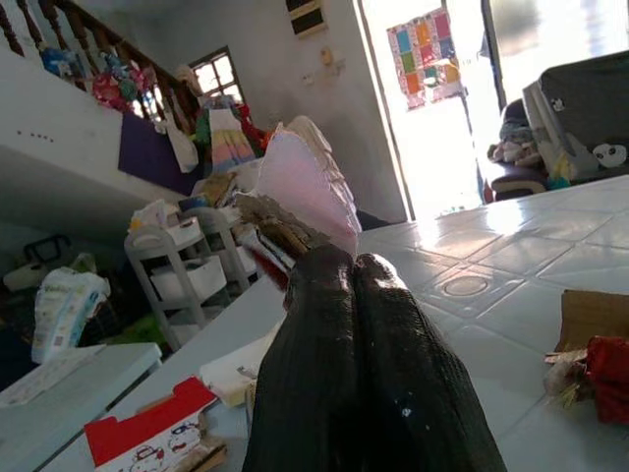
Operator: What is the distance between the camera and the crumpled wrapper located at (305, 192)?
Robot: 11.7 cm
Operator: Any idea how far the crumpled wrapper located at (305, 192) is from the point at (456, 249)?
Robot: 53.1 cm
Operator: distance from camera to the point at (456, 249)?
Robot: 60.2 cm
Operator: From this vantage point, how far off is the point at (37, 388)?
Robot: 125.0 cm
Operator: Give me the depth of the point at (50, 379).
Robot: 128.7 cm
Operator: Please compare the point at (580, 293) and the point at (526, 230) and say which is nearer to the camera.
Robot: The point at (580, 293)
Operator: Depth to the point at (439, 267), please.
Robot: 54.6 cm
